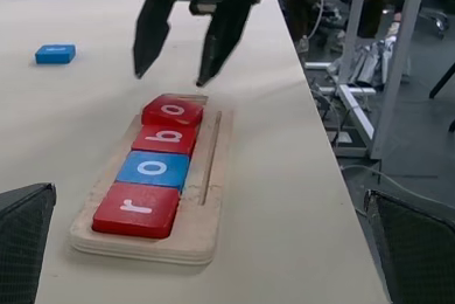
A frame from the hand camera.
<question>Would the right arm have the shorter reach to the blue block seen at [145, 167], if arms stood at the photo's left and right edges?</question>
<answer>no</answer>
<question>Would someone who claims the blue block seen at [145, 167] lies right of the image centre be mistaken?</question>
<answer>yes</answer>
